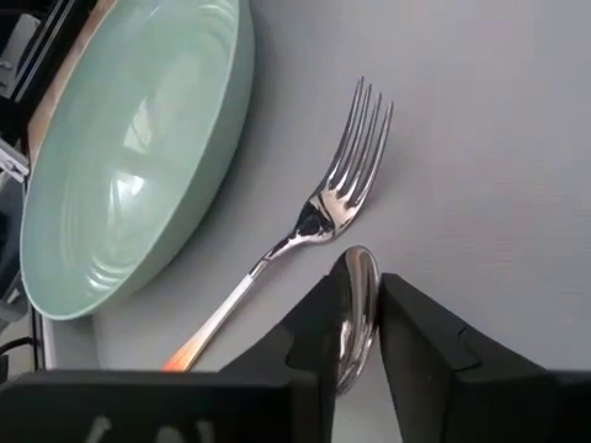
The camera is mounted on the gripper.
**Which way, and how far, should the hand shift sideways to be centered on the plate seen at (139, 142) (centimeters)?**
left 14.7 centimeters

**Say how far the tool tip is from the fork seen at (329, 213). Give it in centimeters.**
6.0 centimeters

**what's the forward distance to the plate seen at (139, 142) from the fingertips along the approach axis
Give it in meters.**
0.202 meters

